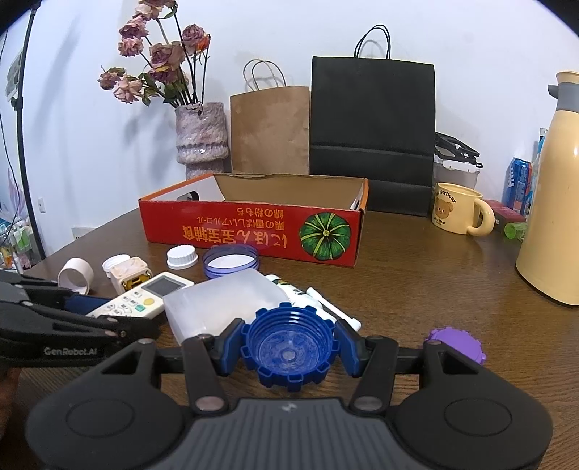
Of the blue cap @ (292, 348) and the yellow mug, the more compact one in real life is the blue cap.
To place the blue cap @ (292, 348) at the purple cap @ (459, 340), the robot would have to move it horizontally to the right in the image.
In the image, the purple cap @ (459, 340) is, relative to the red box @ (304, 217), on the right.
Left/right direction to push the yellow mug to the red box @ (304, 217): left.
